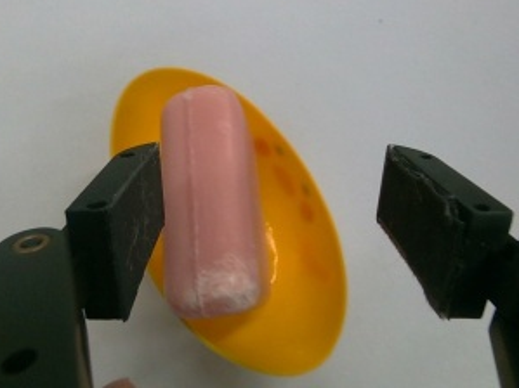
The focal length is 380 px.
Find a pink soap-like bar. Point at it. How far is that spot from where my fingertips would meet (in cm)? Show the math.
Where the fingertips would meet: at (265, 164), depth ≈ 10.8 cm
Pink soap-like bar: at (216, 206), depth ≈ 11.6 cm
Ahead = object depth − fingertip depth = 11.6 − 10.8 = 0.8 cm
Right of the fingertips ≈ -1.5 cm
Down from the fingertips ≈ 1.3 cm
Straight-line distance = √(ahead² + right² + down²) = √(0.8² + (-1.5)² + 1.3²) = 2.1 cm
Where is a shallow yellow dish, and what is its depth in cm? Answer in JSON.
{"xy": [304, 265], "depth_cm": 15.9}
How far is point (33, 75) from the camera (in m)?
0.20
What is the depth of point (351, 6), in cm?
28.7
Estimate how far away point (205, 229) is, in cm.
11.4
